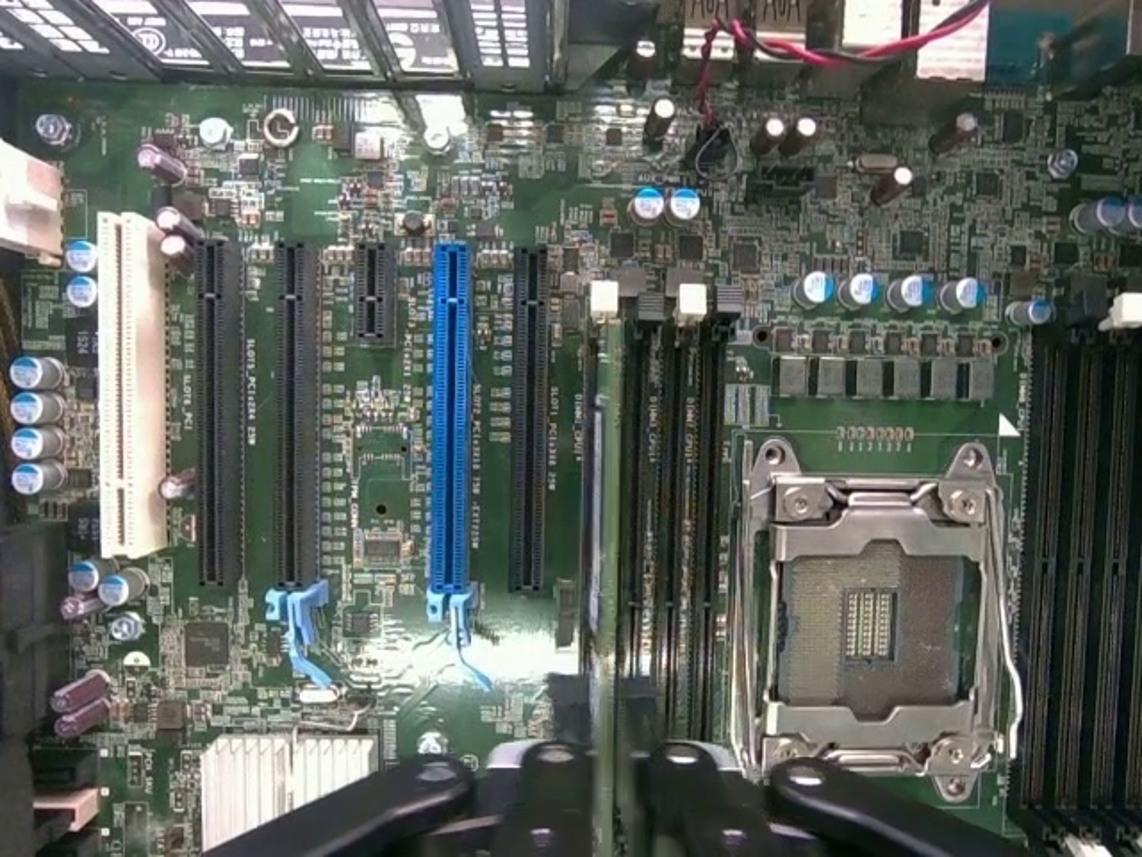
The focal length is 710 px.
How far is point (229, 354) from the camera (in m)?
0.184
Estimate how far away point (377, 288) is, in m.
0.180
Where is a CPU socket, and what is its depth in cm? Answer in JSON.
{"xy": [878, 616], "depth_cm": 19.6}
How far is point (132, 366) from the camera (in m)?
0.174
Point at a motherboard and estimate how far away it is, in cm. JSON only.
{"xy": [489, 420], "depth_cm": 19.2}
